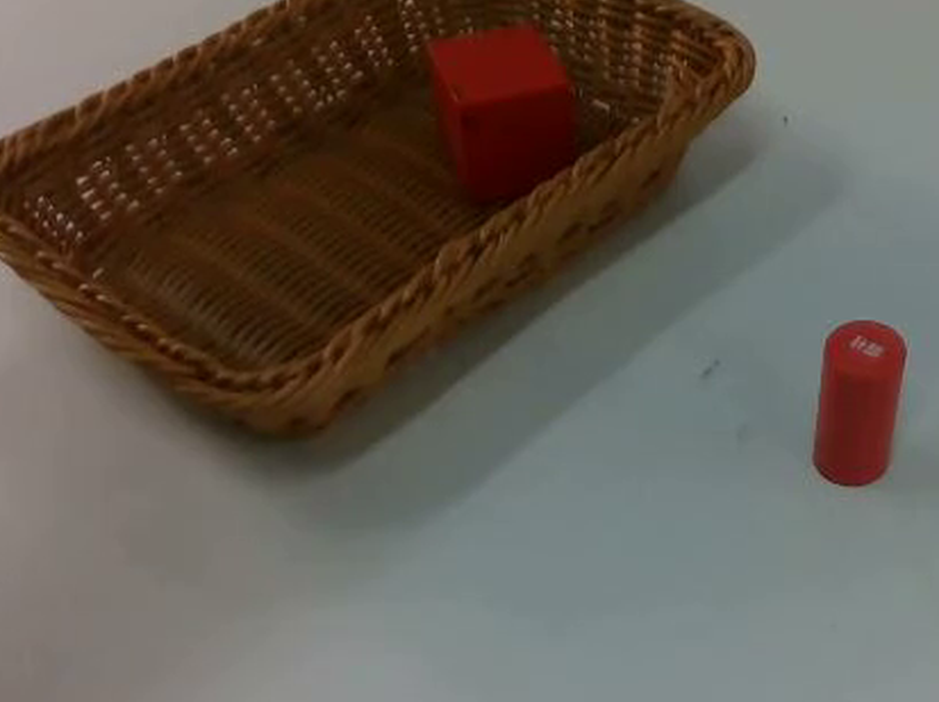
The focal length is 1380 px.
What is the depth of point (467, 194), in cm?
61.5
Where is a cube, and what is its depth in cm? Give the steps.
Pixel: (501, 85)
Edge pixels: (442, 124), (574, 102)
Size in pixels = √((574 − 442)² + (124 − 102)²) = 134 px
True size ≈ 5.6 cm
Depth = focal length × true size / size in pixels = 1380 × 5.6 / 134 = 57.7 cm
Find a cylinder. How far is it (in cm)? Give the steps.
Pixel: (865, 357)
Edge pixels: (819, 399), (896, 407)
Size in pixels = √((896 − 819)² + (407 − 399)²) = 77 px
True size ≈ 2.7 cm
Depth = focal length × true size / size in pixels = 1380 × 2.7 / 77 = 48.4 cm
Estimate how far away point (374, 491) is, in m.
0.514
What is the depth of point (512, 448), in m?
0.529
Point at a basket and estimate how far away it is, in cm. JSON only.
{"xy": [253, 221], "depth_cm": 60.3}
